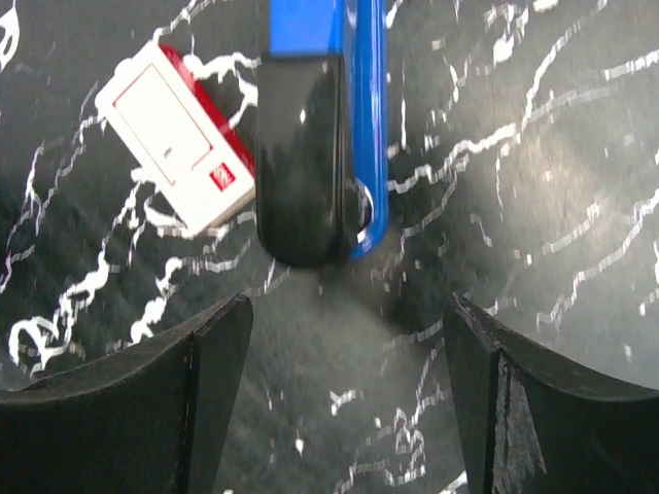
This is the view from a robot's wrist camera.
What's the depth to the point at (349, 66)?
a: 2.8 in b: 5.3 in
-> b
What's the depth to the point at (124, 327)?
a: 9.2 in b: 16.9 in
-> a
What's the depth to the point at (239, 224)?
a: 5.7 in b: 4.1 in c: 2.9 in d: 8.0 in
-> d
What's the depth to the point at (286, 466)?
a: 8.9 in b: 4.8 in
-> a
What's the depth to the point at (569, 395)?
a: 9.9 in b: 4.8 in c: 2.3 in d: 20.5 in
-> c
